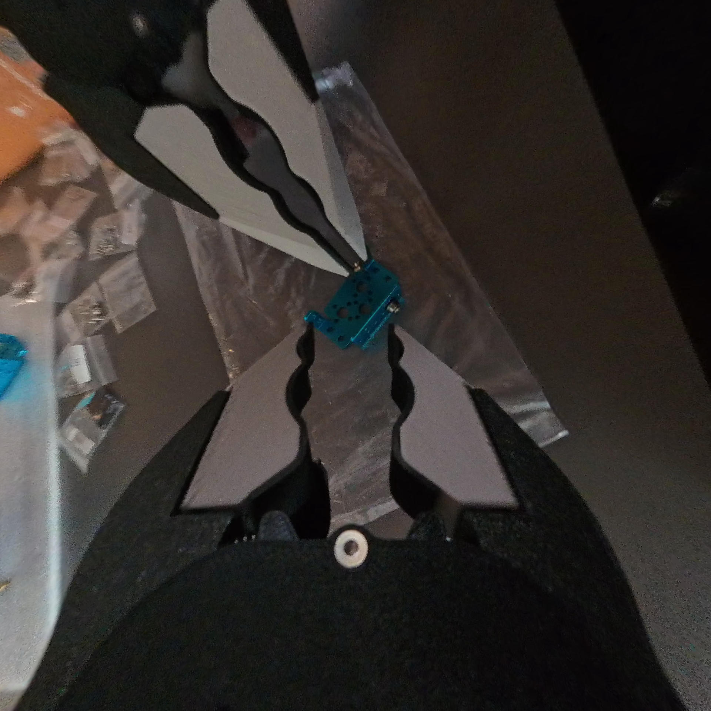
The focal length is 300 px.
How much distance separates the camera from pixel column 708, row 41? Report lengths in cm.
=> The depth is 12.6 centimeters.
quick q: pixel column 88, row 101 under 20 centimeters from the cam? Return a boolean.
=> true
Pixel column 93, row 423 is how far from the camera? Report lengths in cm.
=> Around 23.2 centimeters.
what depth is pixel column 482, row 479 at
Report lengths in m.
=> About 0.067 meters.
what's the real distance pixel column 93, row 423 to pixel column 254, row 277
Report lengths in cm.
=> 17.0 centimeters or so.
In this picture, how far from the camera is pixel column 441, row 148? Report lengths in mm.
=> 198 millimeters.
